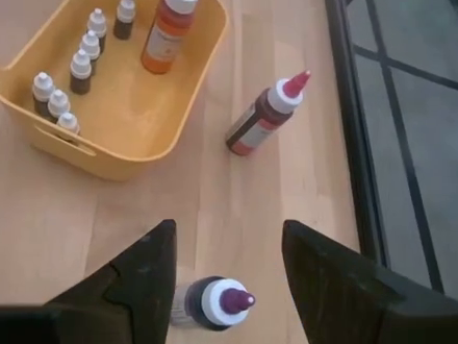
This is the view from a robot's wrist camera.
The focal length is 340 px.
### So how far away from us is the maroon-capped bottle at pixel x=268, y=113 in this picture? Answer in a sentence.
The distance between the lens and the maroon-capped bottle at pixel x=268, y=113 is 30.4 centimeters.

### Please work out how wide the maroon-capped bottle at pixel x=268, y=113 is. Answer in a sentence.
For the maroon-capped bottle at pixel x=268, y=113, the width is 3.3 centimeters.

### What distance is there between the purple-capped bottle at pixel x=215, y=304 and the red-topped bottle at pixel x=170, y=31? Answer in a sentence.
A string stretched from the purple-capped bottle at pixel x=215, y=304 to the red-topped bottle at pixel x=170, y=31 would measure 23.9 centimeters.

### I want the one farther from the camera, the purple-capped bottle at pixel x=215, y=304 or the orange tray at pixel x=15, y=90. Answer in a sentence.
Of the pair the purple-capped bottle at pixel x=215, y=304 and the orange tray at pixel x=15, y=90, the one farther out is the orange tray.

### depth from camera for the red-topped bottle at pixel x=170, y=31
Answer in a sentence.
From where the picture was taken, the red-topped bottle at pixel x=170, y=31 is about 31.1 centimeters away.

